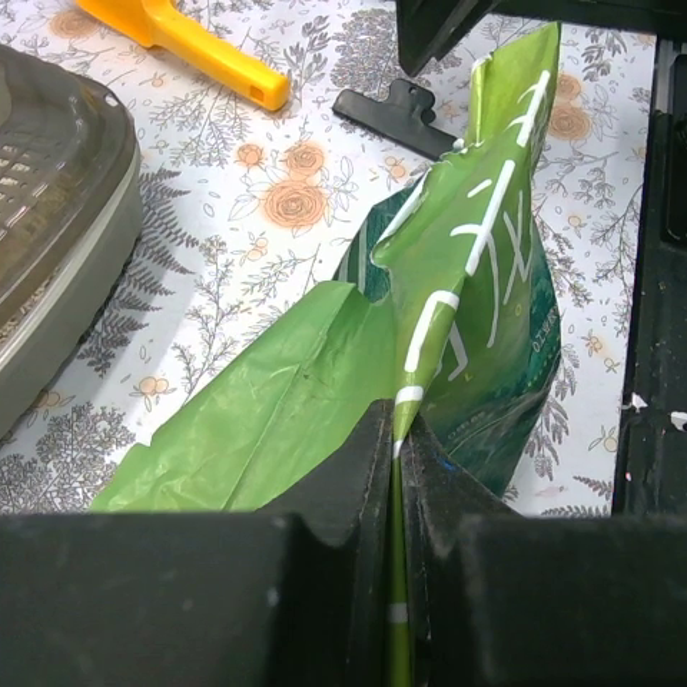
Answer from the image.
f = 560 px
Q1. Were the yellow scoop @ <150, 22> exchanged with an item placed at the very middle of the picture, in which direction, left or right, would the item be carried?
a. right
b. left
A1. b

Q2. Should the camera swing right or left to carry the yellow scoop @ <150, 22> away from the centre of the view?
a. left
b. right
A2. b

